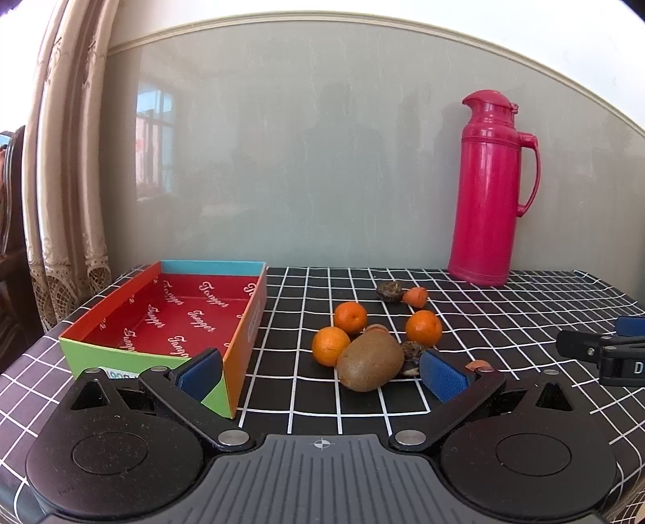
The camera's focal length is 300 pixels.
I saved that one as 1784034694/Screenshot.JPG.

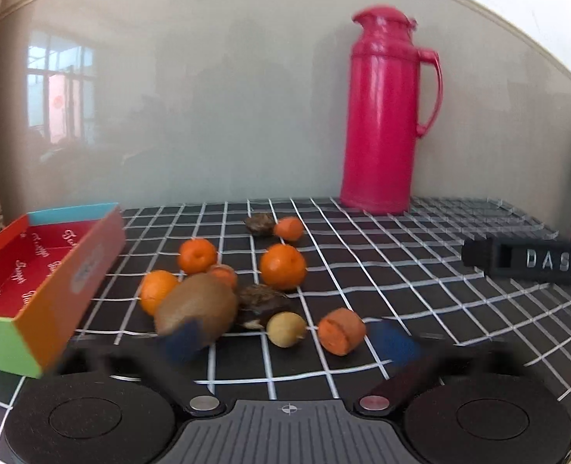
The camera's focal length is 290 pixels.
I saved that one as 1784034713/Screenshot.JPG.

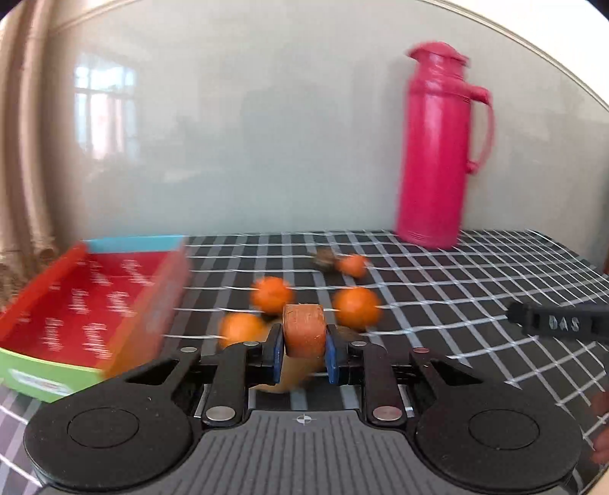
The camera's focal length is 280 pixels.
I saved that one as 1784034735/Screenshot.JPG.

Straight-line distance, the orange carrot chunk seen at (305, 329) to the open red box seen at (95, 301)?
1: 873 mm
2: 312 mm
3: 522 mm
2
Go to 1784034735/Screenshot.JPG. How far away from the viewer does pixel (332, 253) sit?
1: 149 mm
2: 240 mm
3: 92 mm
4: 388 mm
4
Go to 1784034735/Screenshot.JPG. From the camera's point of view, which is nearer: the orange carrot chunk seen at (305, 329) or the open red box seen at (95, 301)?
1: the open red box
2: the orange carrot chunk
2
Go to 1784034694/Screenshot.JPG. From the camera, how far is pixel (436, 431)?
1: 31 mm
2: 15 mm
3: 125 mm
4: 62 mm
4
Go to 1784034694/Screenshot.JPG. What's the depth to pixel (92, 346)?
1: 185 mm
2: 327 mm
1
